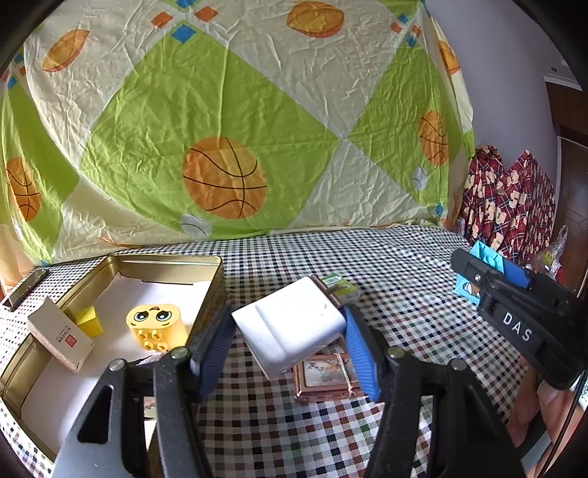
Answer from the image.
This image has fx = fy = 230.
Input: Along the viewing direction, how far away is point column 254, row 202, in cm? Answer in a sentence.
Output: Along the camera's viewing axis, point column 254, row 202 is 41.2 cm out.
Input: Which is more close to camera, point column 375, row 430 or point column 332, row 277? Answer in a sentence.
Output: Between point column 375, row 430 and point column 332, row 277, the one closer to the camera is point column 375, row 430.
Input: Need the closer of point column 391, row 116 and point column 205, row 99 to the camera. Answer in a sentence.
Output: Of point column 391, row 116 and point column 205, row 99, the shallower in depth is point column 205, row 99.
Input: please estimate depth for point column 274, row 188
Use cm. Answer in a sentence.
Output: The distance from the camera to point column 274, row 188 is 41.2 cm.
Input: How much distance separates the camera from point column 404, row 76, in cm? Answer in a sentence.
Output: Point column 404, row 76 is at a depth of 37.2 cm.
